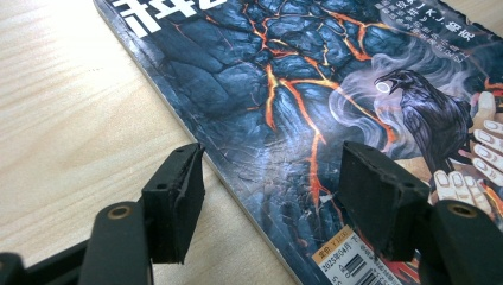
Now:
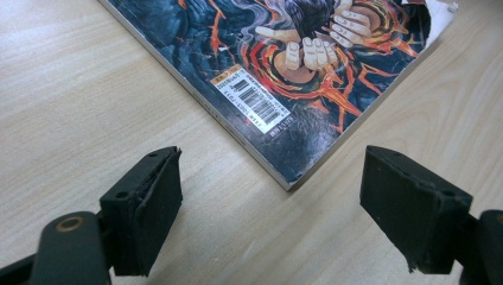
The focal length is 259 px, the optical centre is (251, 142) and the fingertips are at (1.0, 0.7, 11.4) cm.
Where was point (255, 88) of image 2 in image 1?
[376, 270]
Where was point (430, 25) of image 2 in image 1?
out of view
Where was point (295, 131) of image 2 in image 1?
out of view
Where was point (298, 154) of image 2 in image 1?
out of view
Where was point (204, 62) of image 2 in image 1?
[303, 222]
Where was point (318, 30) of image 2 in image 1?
[454, 156]
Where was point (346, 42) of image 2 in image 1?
[500, 176]
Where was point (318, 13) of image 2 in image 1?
[450, 127]
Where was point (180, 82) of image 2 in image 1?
[275, 253]
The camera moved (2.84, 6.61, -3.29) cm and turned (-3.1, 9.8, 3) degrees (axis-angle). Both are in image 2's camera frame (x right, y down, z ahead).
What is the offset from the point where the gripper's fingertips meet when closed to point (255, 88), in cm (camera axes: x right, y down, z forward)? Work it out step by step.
In image 1: (376, 270)
Lens distortion: small
With the camera's turn undone = (376, 270) rotated by (3.1, -9.8, -3) degrees = (328, 241)
Disparity in y = 241 - 88 = 153 px
Pixels from centre = 241 - 142 = 99 px
Depth = (focal length × move down - pixels from centre × move ahead) / disparity = (259 × 6.61 - 99 × (-3.29)) / 153 = (1711.99 - (-325.71)) / 153 = 2037.7 / 153 = 13.3 cm
Right of the camera = (x - centre x) × depth / focal length = (255 - 251) × 13.3 / 259 = 0.2 cm
Down from the camera = (y - centre y) × depth / focal length = (88 - 142) × 13.3 / 259 = -2.8 cm
Offset = (right, down, depth) - fingertips = (0.2, -2.8, 13.3) - (1.0, 0.7, 11.4) = (-0.8, -3.5, 1.9) cm
Between the fingers? no
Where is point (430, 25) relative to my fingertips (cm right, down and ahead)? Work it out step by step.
In image 1: out of view, so can't triangulate
Estimated depth ≈ 17.9 cm
Right of the camera ≈ 12.5 cm
Down from the camera ≈ -8.2 cm
Offset = (right, down, depth) - fingertips = (12.5, -8.2, 17.9) - (1.0, 0.7, 11.4) = (11.5, -8.9, 6.5) cm
Between the fingers? no
